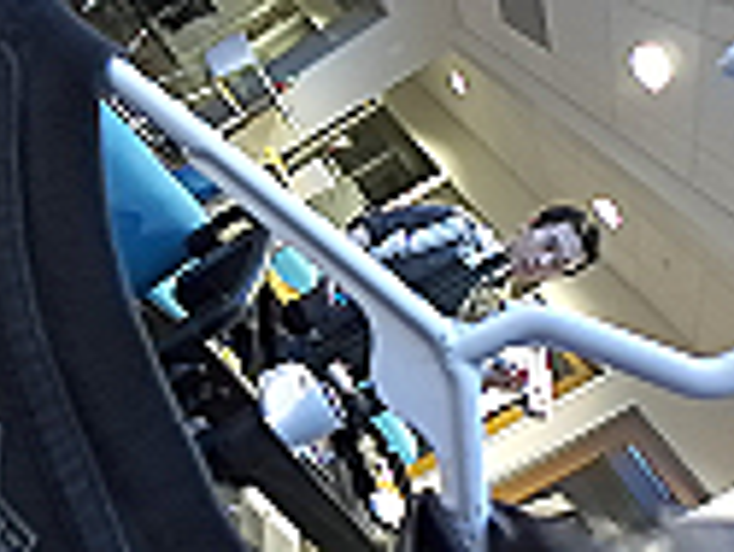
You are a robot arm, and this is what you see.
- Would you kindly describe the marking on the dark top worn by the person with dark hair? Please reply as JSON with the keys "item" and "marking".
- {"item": "dark top", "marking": "white or pale band"}
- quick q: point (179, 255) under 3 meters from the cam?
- yes
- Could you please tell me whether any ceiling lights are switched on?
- Yes, there are bright lights glowing in the ceiling.
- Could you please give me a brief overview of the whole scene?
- This is a blurry, strongly tilted view of an indoor space, with a white tubular frame crossing the foreground and dark material filling the left edge. Beyond the frame, a person with dark hair is near a cluttered area containing blue, white and black items.
